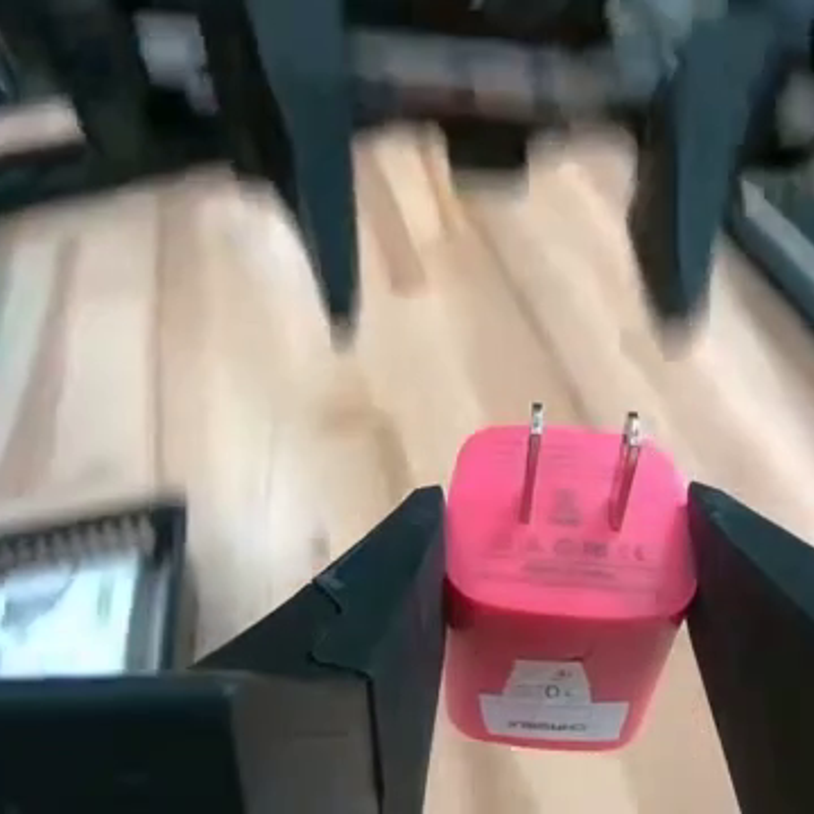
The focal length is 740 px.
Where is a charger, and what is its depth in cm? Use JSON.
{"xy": [568, 550], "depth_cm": 9.7}
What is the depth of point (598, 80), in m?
0.185
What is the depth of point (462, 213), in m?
0.507
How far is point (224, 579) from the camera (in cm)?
32.8
